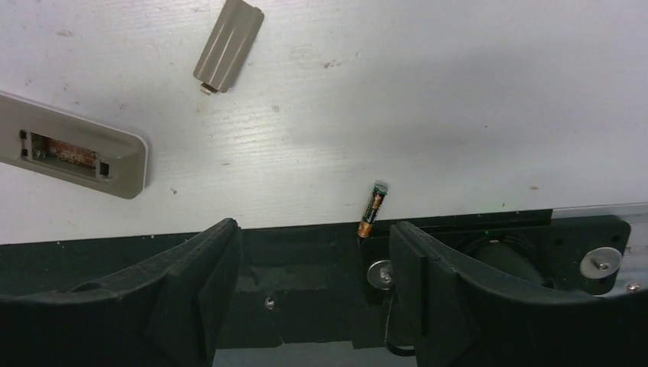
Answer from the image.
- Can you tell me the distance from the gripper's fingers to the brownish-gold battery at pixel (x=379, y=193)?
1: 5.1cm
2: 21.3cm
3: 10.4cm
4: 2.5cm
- 3
